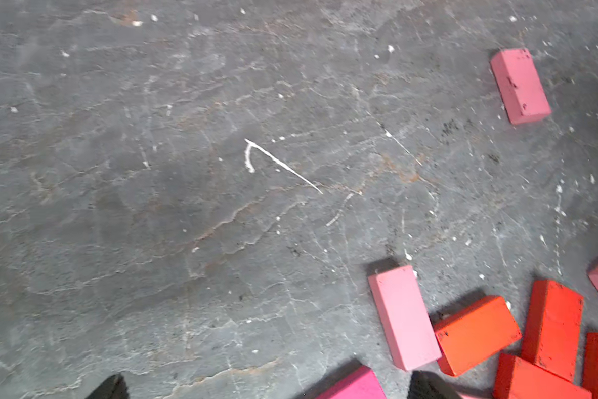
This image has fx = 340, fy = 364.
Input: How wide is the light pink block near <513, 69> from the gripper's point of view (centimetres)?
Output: It measures about 3.3 cm.
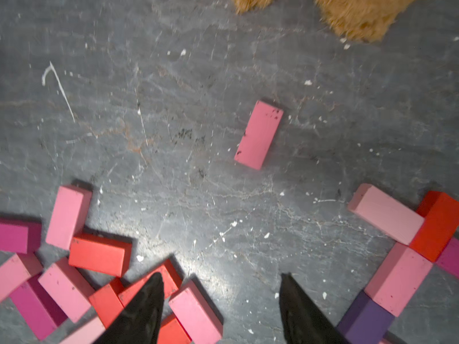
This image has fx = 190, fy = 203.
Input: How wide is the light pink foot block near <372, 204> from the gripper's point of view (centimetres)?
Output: It measures about 3.1 cm.
